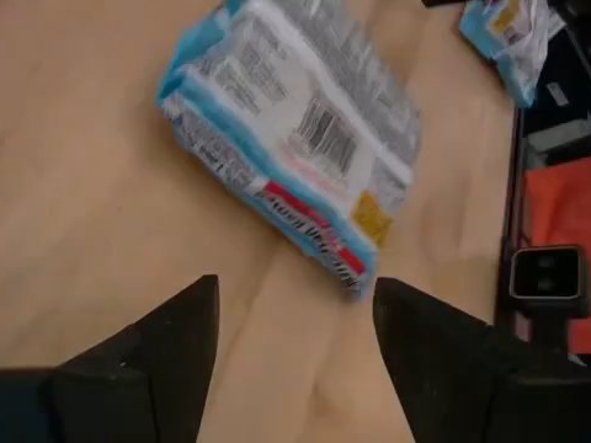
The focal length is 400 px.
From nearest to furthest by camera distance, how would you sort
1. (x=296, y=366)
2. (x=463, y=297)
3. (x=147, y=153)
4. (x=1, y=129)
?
(x=1, y=129), (x=147, y=153), (x=296, y=366), (x=463, y=297)

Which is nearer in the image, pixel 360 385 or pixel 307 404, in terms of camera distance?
pixel 307 404

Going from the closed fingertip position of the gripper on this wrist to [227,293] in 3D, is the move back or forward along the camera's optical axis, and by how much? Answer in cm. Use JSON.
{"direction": "forward", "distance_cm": 5.6}

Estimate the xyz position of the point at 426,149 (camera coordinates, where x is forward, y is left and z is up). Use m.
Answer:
(0.297, -0.094, 0.052)

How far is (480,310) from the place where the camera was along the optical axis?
0.30 m

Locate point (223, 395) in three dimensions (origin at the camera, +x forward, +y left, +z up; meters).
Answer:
(0.156, 0.029, -0.070)

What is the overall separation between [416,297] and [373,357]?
140 mm

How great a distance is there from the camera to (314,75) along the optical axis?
172mm

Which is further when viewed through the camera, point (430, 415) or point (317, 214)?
point (317, 214)

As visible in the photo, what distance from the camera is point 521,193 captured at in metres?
0.39

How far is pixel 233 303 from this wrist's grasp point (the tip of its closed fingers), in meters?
0.07

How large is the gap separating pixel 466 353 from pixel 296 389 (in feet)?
0.42

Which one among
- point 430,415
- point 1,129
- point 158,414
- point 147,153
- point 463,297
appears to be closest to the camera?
point 158,414

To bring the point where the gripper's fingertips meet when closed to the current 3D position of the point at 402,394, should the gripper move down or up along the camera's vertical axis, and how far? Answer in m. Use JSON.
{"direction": "down", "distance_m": 0.018}

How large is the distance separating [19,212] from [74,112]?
0.04 m

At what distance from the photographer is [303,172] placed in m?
0.16

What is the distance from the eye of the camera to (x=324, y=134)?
0.569 feet

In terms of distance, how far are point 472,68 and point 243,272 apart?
320mm

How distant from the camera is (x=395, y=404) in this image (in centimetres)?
22.4

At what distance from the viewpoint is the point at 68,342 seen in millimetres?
123

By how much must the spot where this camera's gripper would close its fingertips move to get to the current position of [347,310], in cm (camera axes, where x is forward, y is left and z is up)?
(10.2, -2.5, -2.7)

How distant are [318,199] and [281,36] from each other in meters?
0.07

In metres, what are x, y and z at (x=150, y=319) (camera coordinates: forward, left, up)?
(0.074, 0.028, -0.019)

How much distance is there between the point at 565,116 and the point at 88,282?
2.507 feet

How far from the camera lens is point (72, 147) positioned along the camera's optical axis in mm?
135

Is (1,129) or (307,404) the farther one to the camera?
(307,404)

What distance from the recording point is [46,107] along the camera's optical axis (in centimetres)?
13.2
